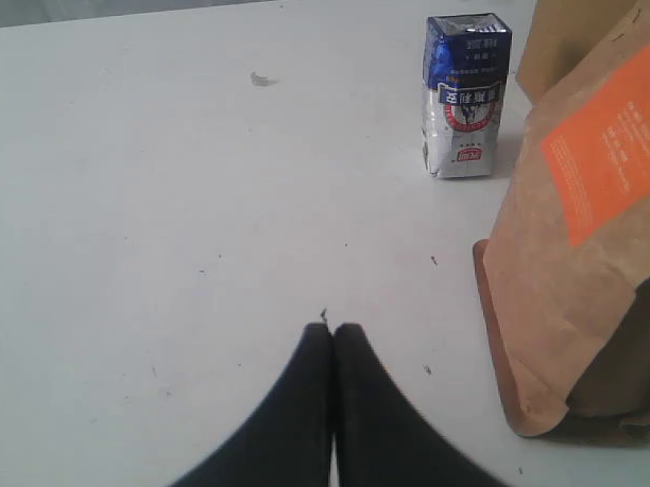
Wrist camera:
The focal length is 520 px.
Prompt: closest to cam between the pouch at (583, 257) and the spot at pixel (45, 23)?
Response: The pouch at (583, 257).

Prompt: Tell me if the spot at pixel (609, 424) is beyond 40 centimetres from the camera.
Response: No.

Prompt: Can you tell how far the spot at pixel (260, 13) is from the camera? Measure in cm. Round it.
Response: 63 centimetres.

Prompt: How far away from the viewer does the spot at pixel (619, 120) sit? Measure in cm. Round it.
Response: 17 centimetres.

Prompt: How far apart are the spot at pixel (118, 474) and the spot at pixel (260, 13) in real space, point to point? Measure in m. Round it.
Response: 0.55 metres.

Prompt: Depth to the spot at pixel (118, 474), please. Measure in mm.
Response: 227 millimetres.

